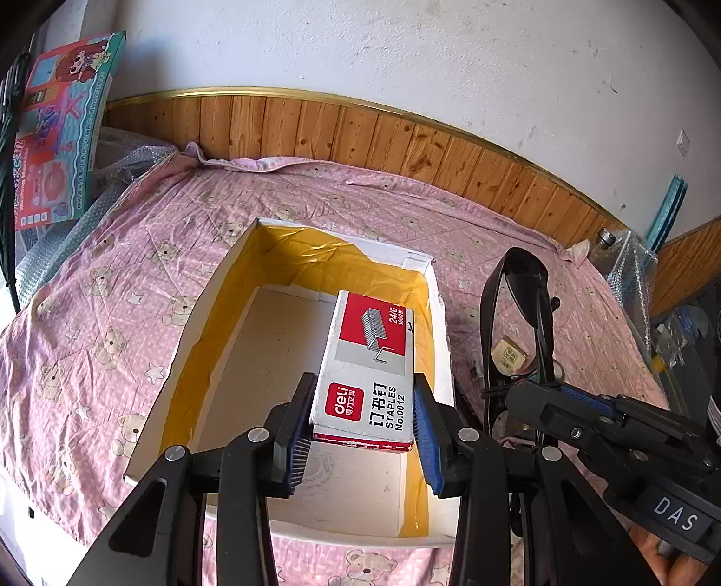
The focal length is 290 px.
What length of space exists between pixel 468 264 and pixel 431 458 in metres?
0.563

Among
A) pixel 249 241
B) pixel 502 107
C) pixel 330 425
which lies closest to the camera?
pixel 330 425

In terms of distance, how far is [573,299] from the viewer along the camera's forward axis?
613 millimetres

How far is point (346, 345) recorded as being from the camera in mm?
113

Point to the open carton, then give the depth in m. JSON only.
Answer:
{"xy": [214, 317], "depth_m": 0.264}

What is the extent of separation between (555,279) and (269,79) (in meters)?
0.899

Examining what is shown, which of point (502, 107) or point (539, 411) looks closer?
point (539, 411)

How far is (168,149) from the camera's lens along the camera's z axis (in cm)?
52.3

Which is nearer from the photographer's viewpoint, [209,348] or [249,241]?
[209,348]

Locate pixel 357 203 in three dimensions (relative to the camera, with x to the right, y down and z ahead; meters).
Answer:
(-0.007, -0.207, 0.637)

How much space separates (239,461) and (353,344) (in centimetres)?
6.4

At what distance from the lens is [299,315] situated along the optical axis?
385 millimetres

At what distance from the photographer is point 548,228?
0.765 metres

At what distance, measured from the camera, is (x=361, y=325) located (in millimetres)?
122

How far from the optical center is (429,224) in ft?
2.168

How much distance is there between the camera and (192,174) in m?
0.578

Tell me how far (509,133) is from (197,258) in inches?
30.21

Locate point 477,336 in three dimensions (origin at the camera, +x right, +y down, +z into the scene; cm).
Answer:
(19.1, 6.9, 43.6)
